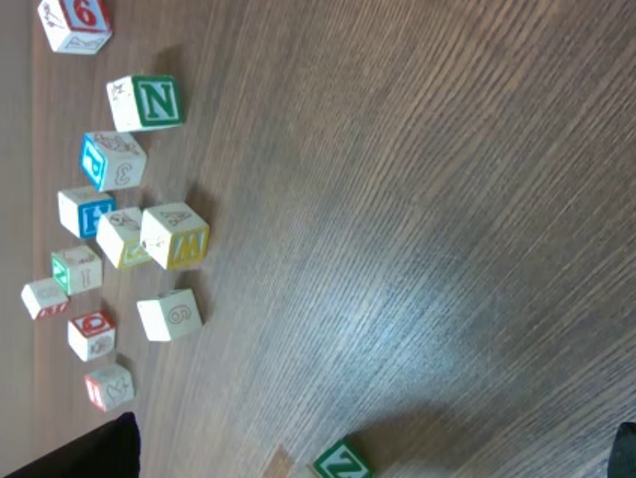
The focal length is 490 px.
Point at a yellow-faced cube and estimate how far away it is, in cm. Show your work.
Location: (174, 226)
Opposite edges: (140, 235), (208, 235)
Apparent size = 208 - 140 = 68 px
Physical size ≈ 4.3 cm
Depth = focal length · physical size / apparent size = 490 · 4.3 / 68 = 31.0 cm
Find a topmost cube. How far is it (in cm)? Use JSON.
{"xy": [76, 33], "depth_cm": 31.7}
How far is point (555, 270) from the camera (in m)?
0.195
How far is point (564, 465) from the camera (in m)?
0.217
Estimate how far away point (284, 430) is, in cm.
33.9
